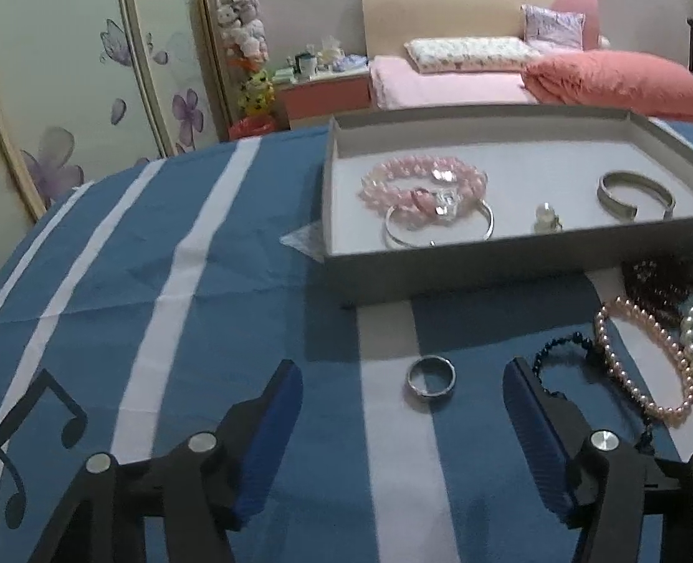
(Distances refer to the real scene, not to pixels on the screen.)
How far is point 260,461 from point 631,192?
0.310 meters

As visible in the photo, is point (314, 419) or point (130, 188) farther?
point (130, 188)

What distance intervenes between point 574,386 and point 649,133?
1.052 feet

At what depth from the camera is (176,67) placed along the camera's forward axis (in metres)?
1.443

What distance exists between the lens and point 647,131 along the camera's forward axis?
0.925 ft

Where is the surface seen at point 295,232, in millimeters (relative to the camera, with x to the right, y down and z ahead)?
(-35, -32, 256)

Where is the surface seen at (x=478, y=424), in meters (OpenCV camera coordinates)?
(0.052, 0.058, 0.141)

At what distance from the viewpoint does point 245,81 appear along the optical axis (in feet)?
6.165

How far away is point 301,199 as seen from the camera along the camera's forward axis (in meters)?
0.289

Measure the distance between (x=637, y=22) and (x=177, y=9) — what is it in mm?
2853

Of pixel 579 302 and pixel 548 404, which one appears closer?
pixel 548 404

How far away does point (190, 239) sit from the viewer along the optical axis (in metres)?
0.273

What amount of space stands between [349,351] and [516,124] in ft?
0.921

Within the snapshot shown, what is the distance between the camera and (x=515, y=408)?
97 millimetres

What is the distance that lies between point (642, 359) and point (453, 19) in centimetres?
221.7

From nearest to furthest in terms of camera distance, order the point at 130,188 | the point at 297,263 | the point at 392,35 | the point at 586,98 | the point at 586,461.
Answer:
the point at 586,461 < the point at 297,263 < the point at 130,188 < the point at 586,98 < the point at 392,35

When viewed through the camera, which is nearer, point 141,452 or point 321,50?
point 141,452

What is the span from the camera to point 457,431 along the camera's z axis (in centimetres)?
14.0

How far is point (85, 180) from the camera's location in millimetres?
919

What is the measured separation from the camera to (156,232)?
11.56 inches

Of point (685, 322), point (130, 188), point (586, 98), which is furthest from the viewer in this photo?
point (586, 98)

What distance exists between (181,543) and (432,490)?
0.101 metres

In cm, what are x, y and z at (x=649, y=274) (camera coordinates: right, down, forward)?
(17.3, -0.3, 17.0)
